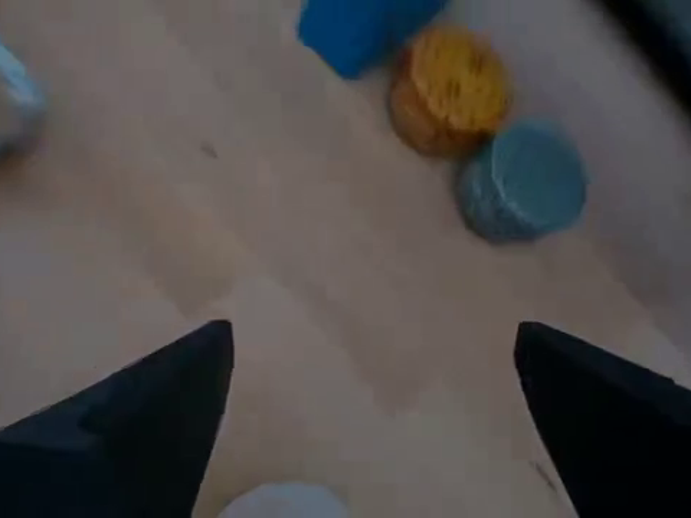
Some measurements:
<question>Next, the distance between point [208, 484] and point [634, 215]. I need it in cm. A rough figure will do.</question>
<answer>30</answer>
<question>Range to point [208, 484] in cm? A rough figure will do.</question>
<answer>19</answer>
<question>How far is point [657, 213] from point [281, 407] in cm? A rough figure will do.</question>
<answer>28</answer>
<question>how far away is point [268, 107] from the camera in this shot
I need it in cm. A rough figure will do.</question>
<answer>24</answer>
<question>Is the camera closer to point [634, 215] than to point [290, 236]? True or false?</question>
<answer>False</answer>
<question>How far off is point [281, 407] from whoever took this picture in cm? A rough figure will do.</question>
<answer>21</answer>
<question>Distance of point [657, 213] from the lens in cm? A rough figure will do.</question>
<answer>32</answer>
